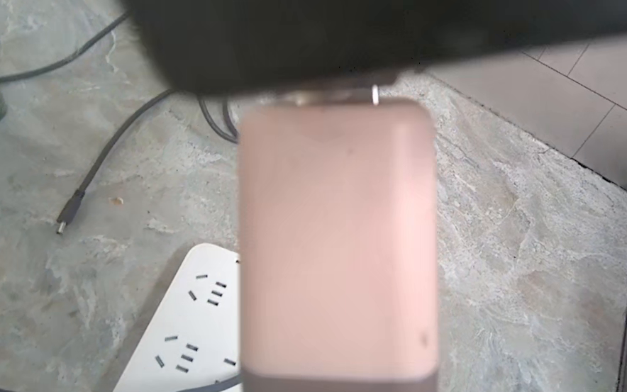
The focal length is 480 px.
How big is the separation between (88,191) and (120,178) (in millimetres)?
24

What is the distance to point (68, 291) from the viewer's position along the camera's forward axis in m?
0.346

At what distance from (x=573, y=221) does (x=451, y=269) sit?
15.1 centimetres

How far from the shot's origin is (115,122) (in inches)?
16.86

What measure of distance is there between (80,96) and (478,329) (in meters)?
0.389

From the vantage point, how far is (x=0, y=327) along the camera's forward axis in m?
0.328

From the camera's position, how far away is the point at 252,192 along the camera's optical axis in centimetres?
7.8

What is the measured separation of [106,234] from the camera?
37.1 centimetres

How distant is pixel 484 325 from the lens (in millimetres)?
382

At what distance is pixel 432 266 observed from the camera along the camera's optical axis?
0.245ft

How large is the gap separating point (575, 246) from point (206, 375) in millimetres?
341

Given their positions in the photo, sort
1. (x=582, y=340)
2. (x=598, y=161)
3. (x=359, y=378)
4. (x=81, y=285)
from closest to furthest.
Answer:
1. (x=359, y=378)
2. (x=81, y=285)
3. (x=582, y=340)
4. (x=598, y=161)

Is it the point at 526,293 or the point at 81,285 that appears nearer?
the point at 81,285

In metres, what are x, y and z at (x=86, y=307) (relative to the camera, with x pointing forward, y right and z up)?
(0.343, -0.150, -0.066)

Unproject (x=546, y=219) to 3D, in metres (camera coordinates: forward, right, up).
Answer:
(0.450, 0.226, -0.020)

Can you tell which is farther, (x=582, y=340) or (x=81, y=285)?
(x=582, y=340)

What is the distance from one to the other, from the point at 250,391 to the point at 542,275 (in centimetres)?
39.5

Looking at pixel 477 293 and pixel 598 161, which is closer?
pixel 477 293

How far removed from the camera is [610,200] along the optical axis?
479 millimetres

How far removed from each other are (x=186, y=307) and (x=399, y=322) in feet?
0.886

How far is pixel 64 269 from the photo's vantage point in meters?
0.353

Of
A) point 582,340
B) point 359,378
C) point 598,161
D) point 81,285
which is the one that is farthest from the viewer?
point 598,161

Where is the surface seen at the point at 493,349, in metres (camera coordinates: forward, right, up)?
(0.372, 0.139, -0.108)
